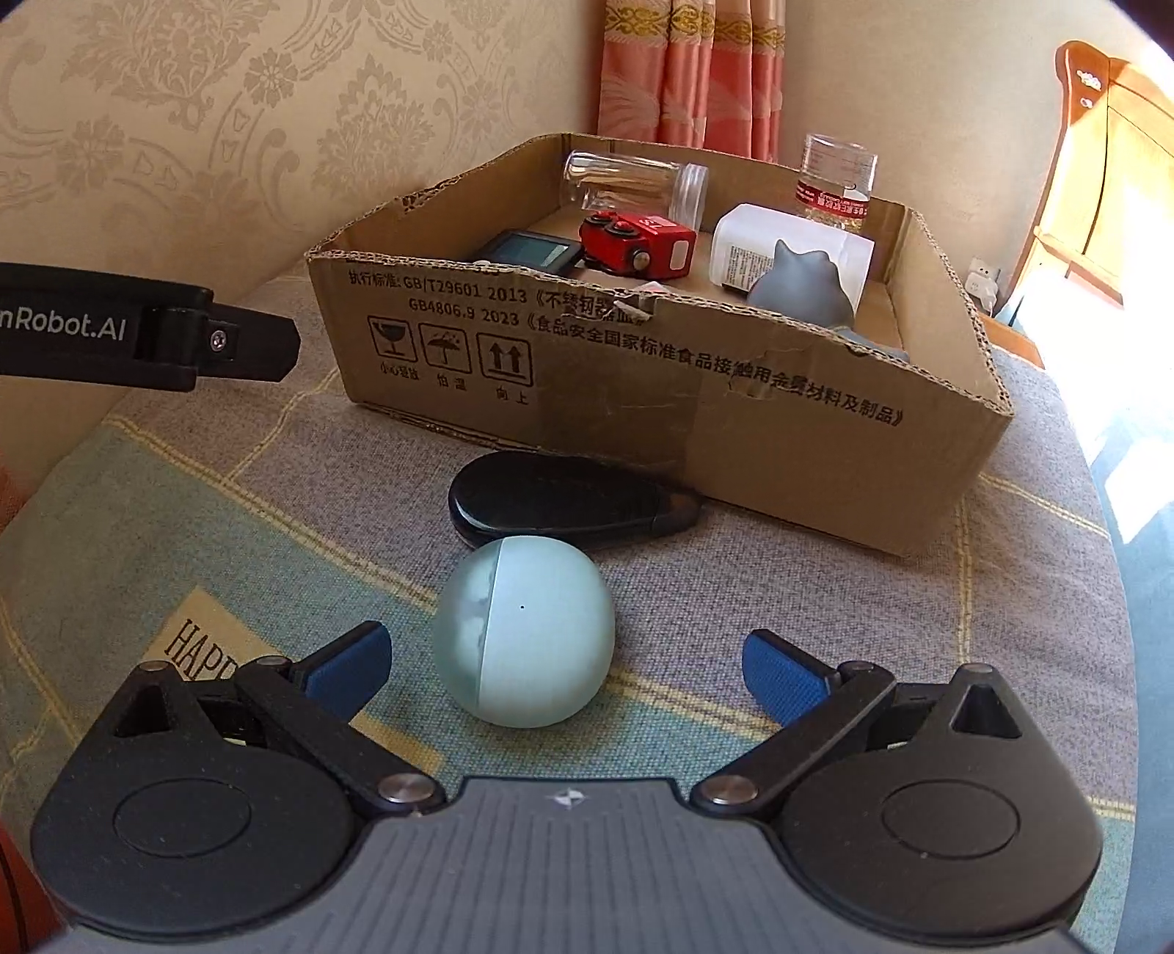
[request] If a sheet slid horizontally across the camera's lens and covered the smooth pale-blue egg-shaped ball before the white bottle seen at (x=748, y=233), which side did it come in from, left or right?
[reply] left
[request] Which side of the frame, right or left, would you cut away to lose the smooth pale-blue egg-shaped ball while keeping the white bottle seen at (x=748, y=233)?
[reply] left
[request] If someone denied that the white bottle seen at (x=748, y=233) is farther from the camera than the smooth pale-blue egg-shaped ball, would they be wrong or right?
[reply] wrong
